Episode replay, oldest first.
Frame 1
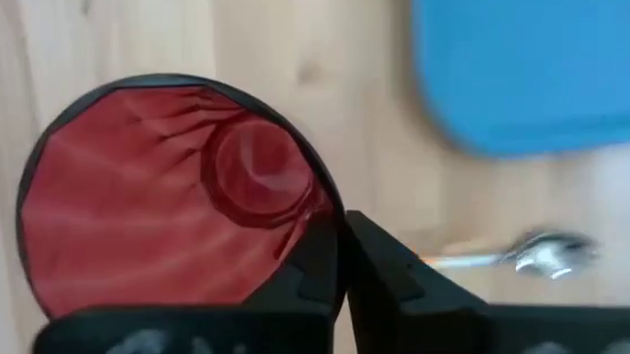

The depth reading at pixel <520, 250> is 29.2 cm.
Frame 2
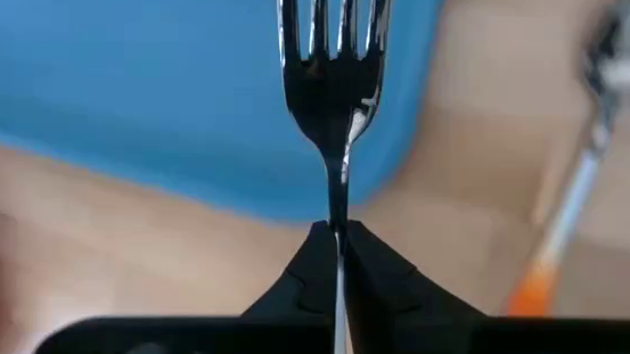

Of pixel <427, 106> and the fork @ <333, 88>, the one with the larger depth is pixel <427, 106>.
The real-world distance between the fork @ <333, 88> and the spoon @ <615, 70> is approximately 13.9 cm.
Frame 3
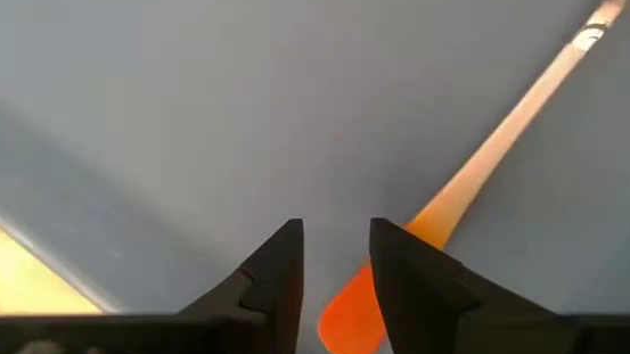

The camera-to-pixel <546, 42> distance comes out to 9.9 cm.
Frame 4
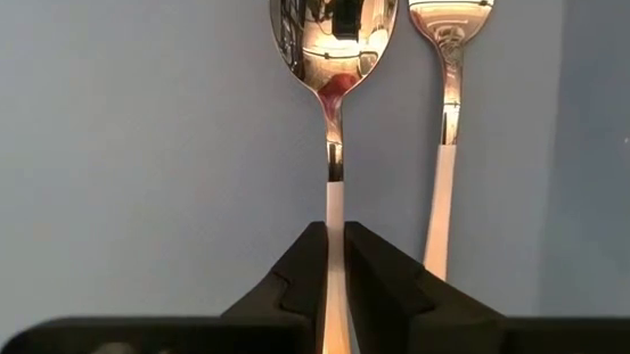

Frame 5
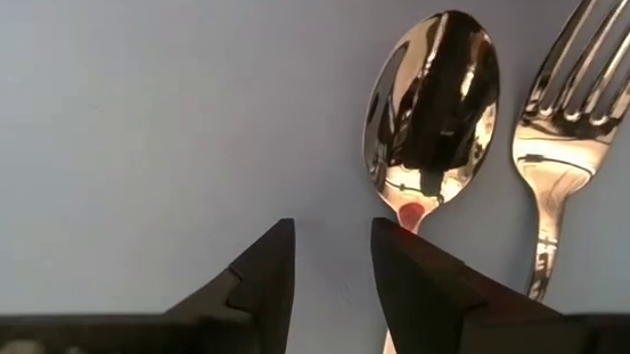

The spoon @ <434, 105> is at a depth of 10.1 cm.
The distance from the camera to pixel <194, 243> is 11.8 cm.
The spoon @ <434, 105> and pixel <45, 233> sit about 13.1 cm from each other.
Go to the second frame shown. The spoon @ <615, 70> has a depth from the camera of 16.1 cm.
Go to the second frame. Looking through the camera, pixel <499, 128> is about 17.8 cm away.
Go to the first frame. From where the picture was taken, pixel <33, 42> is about 18.5 cm away.
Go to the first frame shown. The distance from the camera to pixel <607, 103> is 29.8 cm.
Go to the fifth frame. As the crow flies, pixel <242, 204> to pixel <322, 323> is 4.5 cm.
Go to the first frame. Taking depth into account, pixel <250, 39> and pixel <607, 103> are 28.4 cm apart.
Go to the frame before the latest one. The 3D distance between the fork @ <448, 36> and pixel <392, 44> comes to 1.7 cm.
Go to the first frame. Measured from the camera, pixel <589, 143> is 29.4 cm away.
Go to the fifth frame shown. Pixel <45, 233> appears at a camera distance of 12.1 cm.
